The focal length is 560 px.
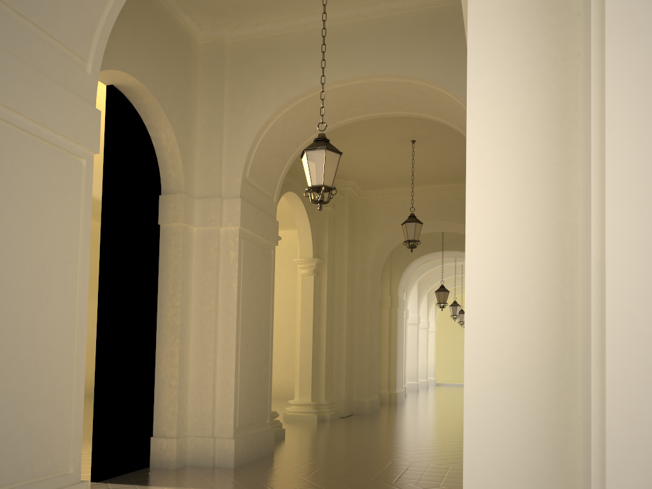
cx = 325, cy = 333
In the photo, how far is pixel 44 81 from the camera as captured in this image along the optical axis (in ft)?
15.7

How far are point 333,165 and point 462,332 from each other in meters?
36.8

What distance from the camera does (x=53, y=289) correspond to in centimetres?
492

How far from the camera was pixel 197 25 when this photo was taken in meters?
8.34

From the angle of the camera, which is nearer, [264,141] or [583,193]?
[583,193]

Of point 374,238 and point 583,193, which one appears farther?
point 374,238

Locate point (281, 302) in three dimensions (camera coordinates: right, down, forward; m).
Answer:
(-1.76, -1.24, 22.15)

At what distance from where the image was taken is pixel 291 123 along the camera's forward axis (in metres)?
8.76

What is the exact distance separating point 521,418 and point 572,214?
1.04 m

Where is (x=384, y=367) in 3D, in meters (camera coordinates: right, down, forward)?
(2.16, 1.27, 20.66)

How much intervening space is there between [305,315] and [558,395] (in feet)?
39.9

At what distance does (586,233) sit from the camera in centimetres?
253

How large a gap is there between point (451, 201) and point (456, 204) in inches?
6.2

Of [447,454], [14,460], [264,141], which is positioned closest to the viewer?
[14,460]

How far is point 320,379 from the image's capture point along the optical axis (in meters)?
14.9

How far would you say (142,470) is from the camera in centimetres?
783

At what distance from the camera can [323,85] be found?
6400mm

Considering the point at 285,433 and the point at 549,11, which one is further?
the point at 285,433

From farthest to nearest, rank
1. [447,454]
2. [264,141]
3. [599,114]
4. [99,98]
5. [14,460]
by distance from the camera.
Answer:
[99,98], [447,454], [264,141], [14,460], [599,114]

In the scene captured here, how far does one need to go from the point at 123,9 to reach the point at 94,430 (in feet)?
17.2

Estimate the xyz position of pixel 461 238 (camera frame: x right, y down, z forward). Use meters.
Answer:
(4.89, -3.43, 20.13)

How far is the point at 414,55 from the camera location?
25.1 feet

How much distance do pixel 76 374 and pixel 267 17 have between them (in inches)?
236
